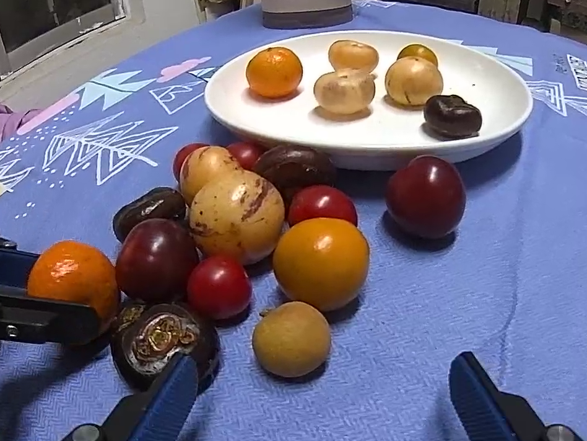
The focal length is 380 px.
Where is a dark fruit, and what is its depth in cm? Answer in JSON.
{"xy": [425, 193], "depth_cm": 17.0}
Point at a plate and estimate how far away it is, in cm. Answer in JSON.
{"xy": [470, 75], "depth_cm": 31.0}
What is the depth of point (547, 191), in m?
0.216
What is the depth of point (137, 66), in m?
0.450
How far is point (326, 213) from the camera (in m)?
0.171
